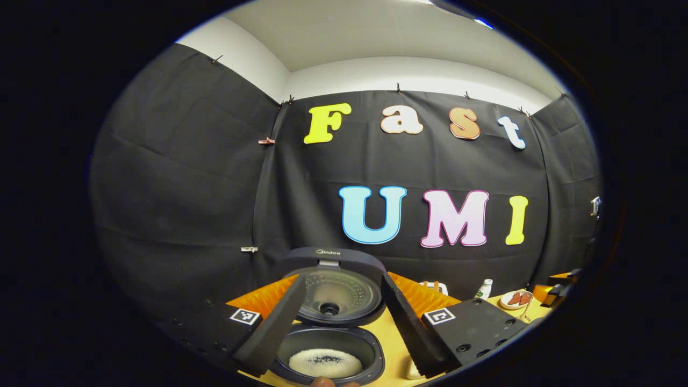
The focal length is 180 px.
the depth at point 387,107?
924 mm.

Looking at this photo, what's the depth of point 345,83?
1076 mm.

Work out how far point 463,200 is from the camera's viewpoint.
679 mm.

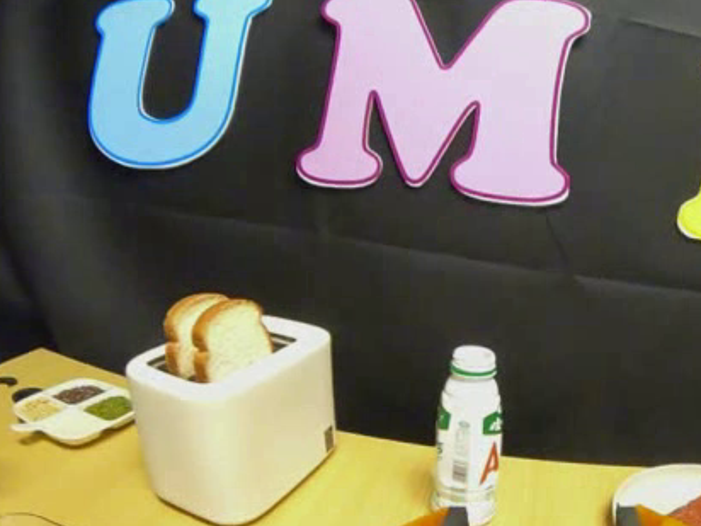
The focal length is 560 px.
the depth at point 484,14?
616 mm.

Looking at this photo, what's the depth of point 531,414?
670 mm.

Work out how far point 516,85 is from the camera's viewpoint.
615 mm.

